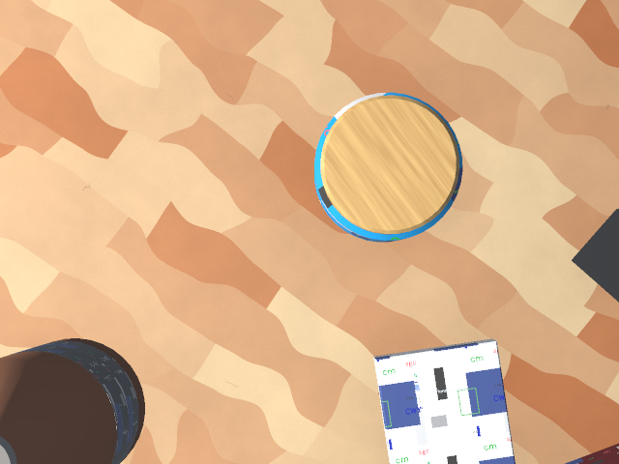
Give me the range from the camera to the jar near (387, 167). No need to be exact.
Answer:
956mm
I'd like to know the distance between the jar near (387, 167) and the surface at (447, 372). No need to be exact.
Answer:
149mm
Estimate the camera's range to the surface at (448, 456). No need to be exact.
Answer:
1032mm
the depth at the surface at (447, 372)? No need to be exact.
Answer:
1032mm
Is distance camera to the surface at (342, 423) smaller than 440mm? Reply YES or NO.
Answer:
NO
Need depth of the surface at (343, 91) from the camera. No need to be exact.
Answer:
1066mm
